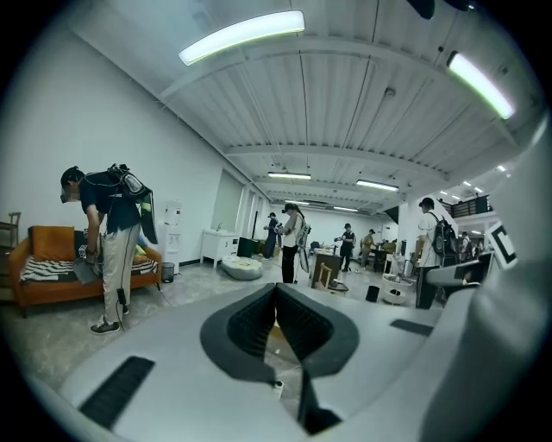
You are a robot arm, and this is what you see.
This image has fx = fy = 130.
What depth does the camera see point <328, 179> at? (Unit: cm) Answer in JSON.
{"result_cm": 390.4}
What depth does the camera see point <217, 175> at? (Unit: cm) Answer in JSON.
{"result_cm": 307.1}
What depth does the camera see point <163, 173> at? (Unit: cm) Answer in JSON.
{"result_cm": 168.5}
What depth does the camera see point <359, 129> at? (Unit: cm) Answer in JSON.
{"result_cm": 167.7}
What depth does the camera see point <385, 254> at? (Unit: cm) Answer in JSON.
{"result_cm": 417.4}
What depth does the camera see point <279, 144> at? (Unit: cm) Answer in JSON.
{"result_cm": 256.0}
